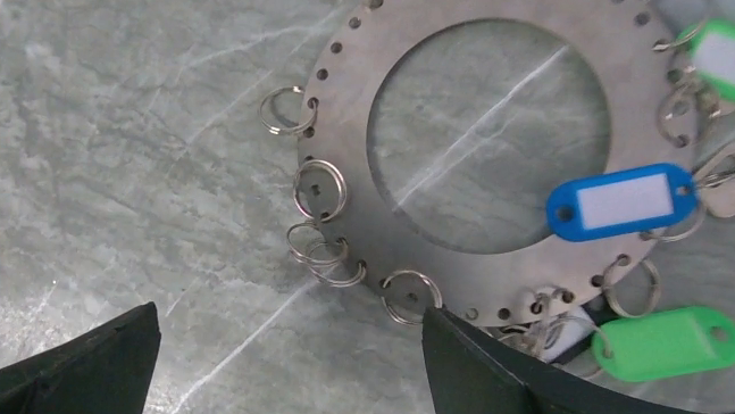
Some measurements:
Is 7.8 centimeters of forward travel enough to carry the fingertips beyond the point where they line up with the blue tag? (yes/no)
yes
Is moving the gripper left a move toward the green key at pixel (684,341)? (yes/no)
no
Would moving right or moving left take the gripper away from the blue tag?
left
